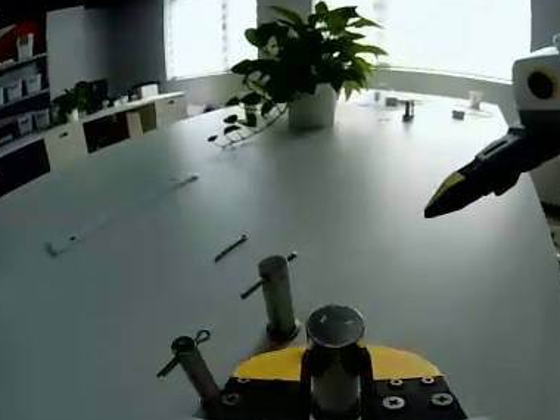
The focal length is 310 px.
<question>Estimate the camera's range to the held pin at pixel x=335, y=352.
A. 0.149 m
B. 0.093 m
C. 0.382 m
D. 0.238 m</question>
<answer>B.</answer>
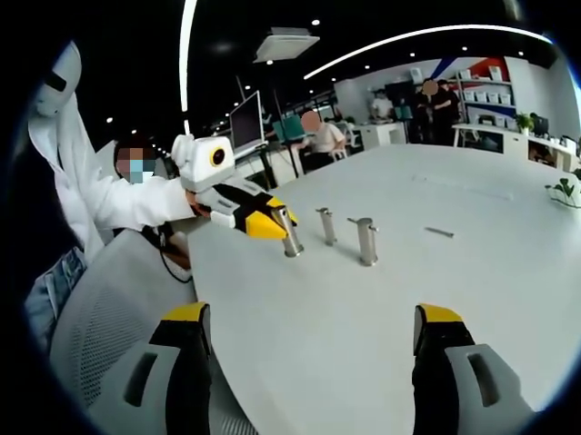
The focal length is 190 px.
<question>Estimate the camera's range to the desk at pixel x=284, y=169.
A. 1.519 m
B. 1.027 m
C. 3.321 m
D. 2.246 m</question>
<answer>D.</answer>
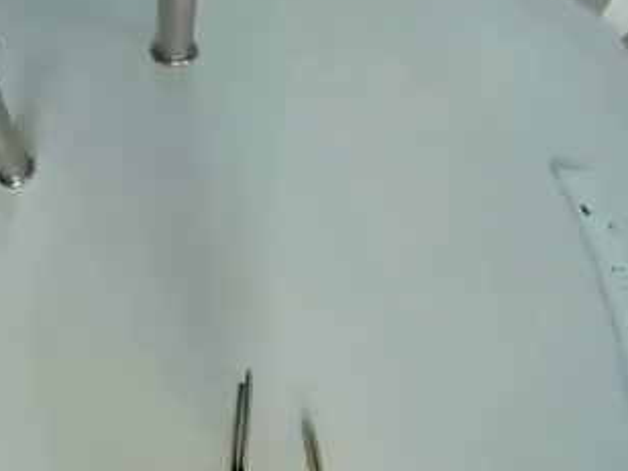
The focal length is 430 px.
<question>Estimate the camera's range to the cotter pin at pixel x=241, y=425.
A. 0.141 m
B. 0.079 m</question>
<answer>A.</answer>
